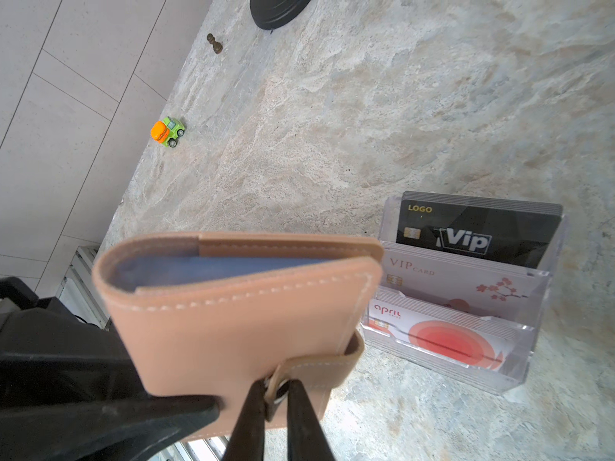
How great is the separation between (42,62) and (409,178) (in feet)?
1.933

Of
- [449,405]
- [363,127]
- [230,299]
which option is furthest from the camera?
[363,127]

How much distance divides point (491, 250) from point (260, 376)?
7.06 inches

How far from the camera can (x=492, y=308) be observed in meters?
0.198

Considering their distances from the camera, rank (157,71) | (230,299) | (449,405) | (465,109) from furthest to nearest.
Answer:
(157,71), (465,109), (449,405), (230,299)

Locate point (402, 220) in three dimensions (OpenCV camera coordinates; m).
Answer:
(0.072, -0.006, 0.215)

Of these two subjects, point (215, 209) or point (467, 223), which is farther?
point (215, 209)

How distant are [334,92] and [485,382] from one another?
0.317 meters

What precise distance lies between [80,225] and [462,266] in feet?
2.204

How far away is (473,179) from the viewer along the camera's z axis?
262 mm

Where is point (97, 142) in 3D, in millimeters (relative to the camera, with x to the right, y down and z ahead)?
(-426, -167, 481)

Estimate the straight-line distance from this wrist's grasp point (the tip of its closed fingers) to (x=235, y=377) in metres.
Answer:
0.016

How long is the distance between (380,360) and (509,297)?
11.6 centimetres

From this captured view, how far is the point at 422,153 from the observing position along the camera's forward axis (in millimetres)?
285

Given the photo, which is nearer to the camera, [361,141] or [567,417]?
[567,417]

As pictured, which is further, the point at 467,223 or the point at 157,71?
the point at 157,71

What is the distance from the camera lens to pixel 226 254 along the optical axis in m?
0.072

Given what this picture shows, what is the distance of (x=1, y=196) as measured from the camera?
0.392 meters

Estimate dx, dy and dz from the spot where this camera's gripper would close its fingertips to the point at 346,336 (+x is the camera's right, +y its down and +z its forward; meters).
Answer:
(0.025, -0.021, -0.001)

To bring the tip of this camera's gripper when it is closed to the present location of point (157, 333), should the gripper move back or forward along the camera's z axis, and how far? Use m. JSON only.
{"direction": "back", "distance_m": 0.023}

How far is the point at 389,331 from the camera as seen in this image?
0.756 ft

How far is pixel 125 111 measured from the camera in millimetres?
502

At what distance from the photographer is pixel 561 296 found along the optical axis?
8.67 inches

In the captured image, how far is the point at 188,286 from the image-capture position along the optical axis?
0.065 metres

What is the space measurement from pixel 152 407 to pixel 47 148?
573 millimetres

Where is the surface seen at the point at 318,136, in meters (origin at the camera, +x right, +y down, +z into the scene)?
(0.012, -0.110, 0.338)

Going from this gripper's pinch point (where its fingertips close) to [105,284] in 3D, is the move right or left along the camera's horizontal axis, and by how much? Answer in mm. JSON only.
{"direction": "left", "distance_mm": 40}
